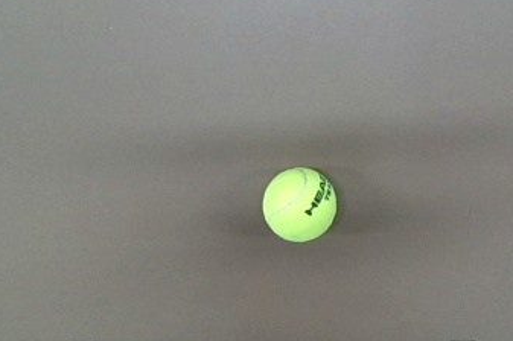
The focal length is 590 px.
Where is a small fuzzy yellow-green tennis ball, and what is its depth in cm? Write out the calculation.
Pixel: (300, 194)
Endpoints: (262, 204), (335, 204)
Size in pixels = 335 - 262 = 73 px
Physical size ≈ 6.1 cm
Distance = focal length * physical size / size in pixels = 590 * 6.1 / 73 = 49.3 cm
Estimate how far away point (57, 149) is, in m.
0.565
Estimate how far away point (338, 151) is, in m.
0.556
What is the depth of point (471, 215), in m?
0.564
